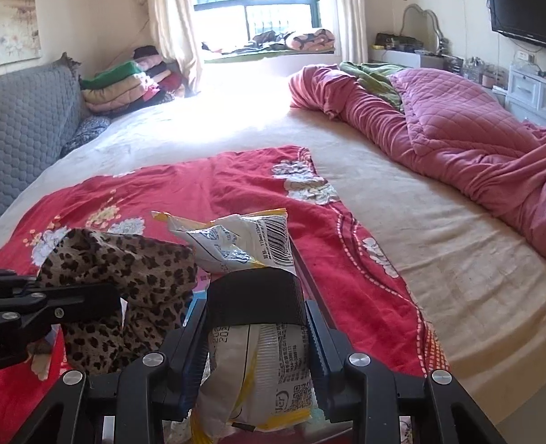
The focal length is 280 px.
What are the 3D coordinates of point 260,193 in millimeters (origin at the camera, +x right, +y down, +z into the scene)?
(-23, -54, 525)

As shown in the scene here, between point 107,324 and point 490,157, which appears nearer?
point 107,324

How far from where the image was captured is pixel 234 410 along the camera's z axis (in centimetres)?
8.2

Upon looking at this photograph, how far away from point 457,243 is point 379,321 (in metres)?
0.224

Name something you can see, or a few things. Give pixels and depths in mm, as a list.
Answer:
- cream sheet (422, 242): 405 mm

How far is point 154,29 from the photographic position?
6.624 feet

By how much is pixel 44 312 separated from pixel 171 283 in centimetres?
7.6

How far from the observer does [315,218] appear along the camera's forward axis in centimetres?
45.5

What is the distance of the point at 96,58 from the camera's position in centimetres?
202.9

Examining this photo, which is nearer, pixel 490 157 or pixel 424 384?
pixel 424 384

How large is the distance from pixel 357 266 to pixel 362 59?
9.776 feet

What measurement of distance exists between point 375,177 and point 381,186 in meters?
0.044

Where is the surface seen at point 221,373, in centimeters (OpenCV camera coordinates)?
(-1.8, 5.2, 8.6)

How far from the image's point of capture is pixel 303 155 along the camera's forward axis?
712mm

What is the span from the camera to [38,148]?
99.0cm

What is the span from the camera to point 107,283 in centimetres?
12.6

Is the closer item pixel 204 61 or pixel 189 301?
pixel 189 301

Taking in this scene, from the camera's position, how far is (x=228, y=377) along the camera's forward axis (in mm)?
83
